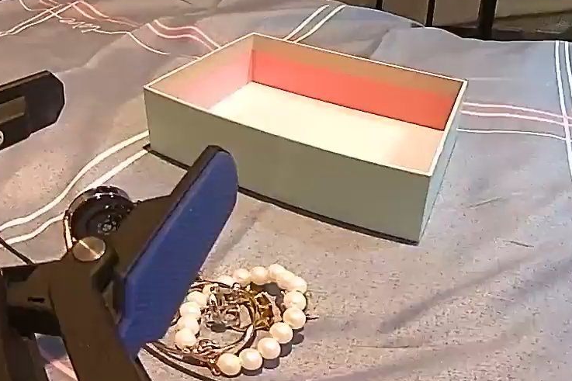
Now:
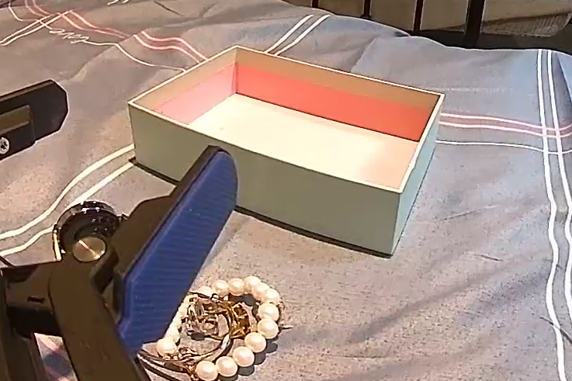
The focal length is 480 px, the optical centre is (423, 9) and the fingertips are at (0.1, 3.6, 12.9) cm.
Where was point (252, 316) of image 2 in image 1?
[276, 306]
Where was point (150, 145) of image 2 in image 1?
[164, 132]
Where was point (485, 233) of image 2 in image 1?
[514, 220]
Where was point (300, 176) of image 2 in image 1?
[328, 161]
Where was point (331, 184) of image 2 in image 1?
[361, 168]
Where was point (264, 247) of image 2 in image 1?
[286, 234]
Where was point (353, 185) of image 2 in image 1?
[383, 169]
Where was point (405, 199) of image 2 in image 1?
[433, 185]
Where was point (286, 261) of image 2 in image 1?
[309, 249]
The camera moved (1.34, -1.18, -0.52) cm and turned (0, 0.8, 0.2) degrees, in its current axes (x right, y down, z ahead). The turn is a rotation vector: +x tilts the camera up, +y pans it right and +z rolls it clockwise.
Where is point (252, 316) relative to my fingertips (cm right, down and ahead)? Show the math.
Same point in image 1: (276, 306)
Lens distortion: too large to triangulate
Estimated depth ≈ 19.3 cm
Right of the camera ≈ -8.6 cm
Down from the camera ≈ 15.4 cm
Offset = (right, down, depth) - fingertips = (-8.6, 15.4, 19.3) - (0.1, 3.6, 12.9) = (-8.7, 11.8, 6.4) cm
Would the fingertips close on that exact spot? no
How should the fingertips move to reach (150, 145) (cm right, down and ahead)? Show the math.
Same point in image 1: (164, 132)
Lens distortion: too large to triangulate
Estimated depth ≈ 28.2 cm
Right of the camera ≈ -18.8 cm
Down from the camera ≈ 9.4 cm
Offset = (right, down, depth) - fingertips = (-18.8, 9.4, 28.2) - (0.1, 3.6, 12.9) = (-18.9, 5.8, 15.3) cm
Would the fingertips close on that exact spot? no
